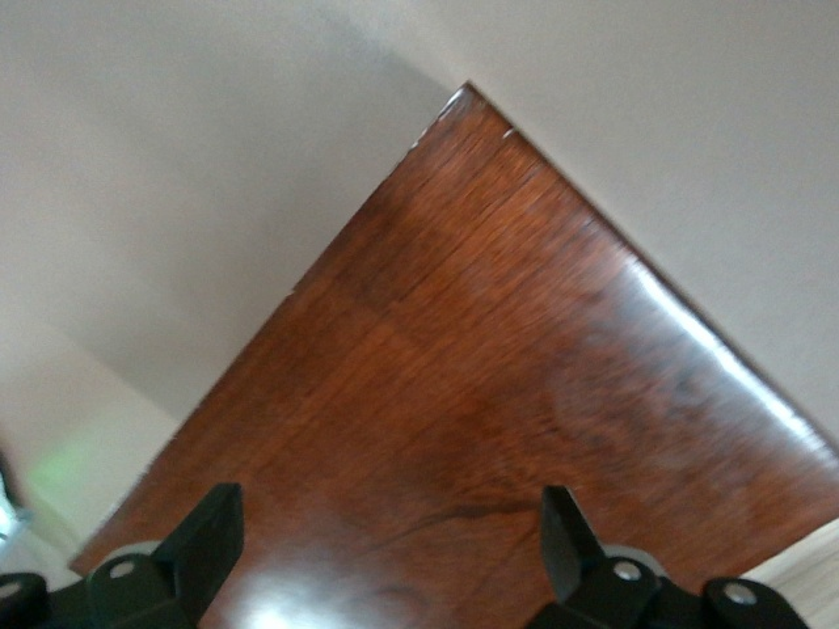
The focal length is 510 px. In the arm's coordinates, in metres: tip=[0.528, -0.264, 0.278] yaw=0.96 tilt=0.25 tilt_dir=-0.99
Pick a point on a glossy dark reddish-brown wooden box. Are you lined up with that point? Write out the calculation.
Glossy dark reddish-brown wooden box: pixel (479, 350)
Going straight down, the gripper lands at: (416, 402)
Error right in the image ~ 0.029 m
Error up in the image ~ 0.026 m
Image right, in the arm's axes = (cos(yaw), sin(yaw)) = (cos(0.96), sin(0.96)) = (0.574, 0.819)
Image up, in the arm's axes = (-sin(yaw), cos(yaw)) = (-0.819, 0.574)
Move = error right * image right + error up * image up = 0.029 * (0.574, 0.819) + 0.026 * (-0.819, 0.574) = (-0.005, 0.039) m
Target = tip + move = (0.528, -0.264) + (-0.005, 0.039) = (0.523, -0.225) m
Length of the move = sqrt((-0.005)**2 + 0.039**2) = 0.039 m
Lined up (within 0.02 m)? 0.039 >= 0.02, so no
